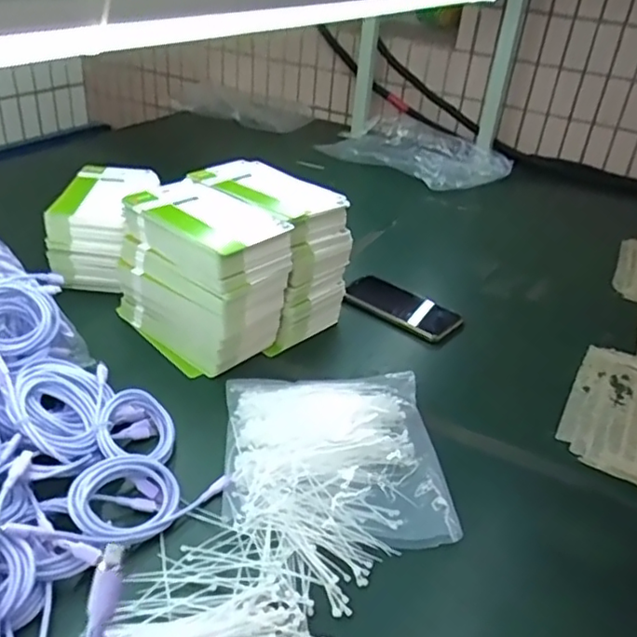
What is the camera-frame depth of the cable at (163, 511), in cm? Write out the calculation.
Edges: (69, 489), (223, 489)
Actual span across the view ≈ 13.0 cm
Span in the image = 223 − 69 = 154 px
Focal length ≈ 610 px
Depth = focal length × actual span / span in the image = 610 × 13.0 / 154 = 51.5 cm
